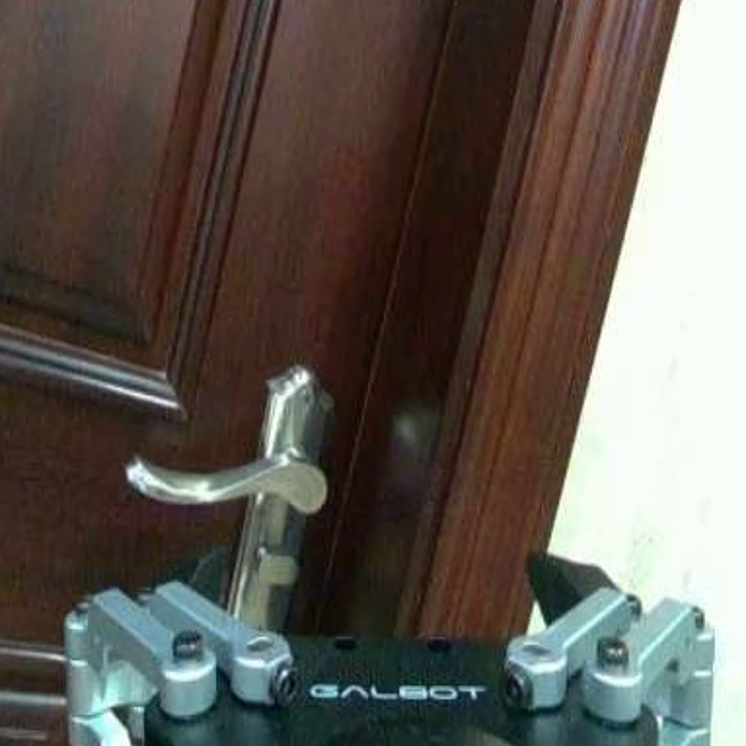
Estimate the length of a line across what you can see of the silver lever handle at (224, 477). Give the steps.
True span ≈ 11.0 cm
Opposite edges: (127, 469), (325, 486)
Span in pixels = √((325 − 127)² + (486 − 469)²) = 199 px
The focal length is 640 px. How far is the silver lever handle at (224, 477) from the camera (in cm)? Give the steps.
Depth = focal length × true span / span in pixels = 640 × 11.0 / 199 = 35.4 cm
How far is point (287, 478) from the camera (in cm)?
36.5
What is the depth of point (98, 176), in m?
0.354
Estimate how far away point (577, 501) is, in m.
0.382
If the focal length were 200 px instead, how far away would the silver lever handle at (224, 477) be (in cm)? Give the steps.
Depth = focal length × true span / span in pixels = 200 × 11.0 / 199 = 11.1 cm
